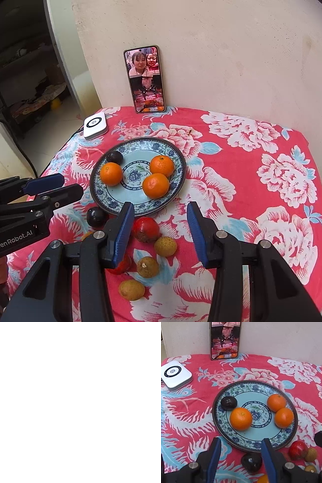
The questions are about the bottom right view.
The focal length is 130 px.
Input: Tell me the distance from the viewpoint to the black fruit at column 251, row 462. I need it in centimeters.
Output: 15.2 centimeters
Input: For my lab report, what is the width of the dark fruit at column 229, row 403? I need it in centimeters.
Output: 2.8 centimeters
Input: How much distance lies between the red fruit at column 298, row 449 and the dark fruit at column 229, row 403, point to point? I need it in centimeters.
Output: 12.9 centimeters
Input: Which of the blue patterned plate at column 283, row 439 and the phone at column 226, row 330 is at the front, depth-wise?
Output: the blue patterned plate
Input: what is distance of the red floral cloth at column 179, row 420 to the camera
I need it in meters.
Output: 0.196 meters
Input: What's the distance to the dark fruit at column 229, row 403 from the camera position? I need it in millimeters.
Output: 205 millimeters
